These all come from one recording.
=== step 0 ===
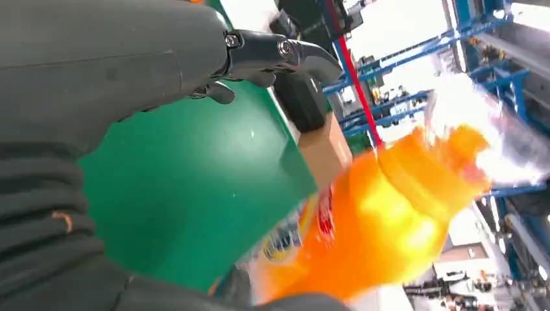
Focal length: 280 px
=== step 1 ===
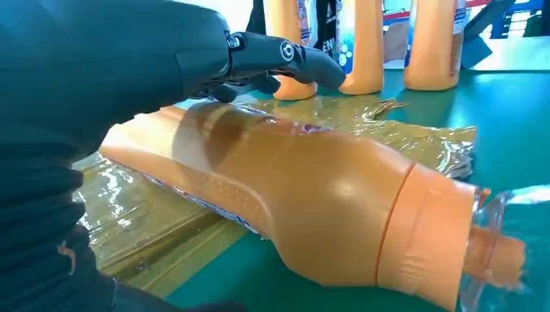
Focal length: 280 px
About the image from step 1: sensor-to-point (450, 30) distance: 389 mm
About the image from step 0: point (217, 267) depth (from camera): 444 mm
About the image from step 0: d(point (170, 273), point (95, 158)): 176 mm
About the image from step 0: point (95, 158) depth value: 330 mm
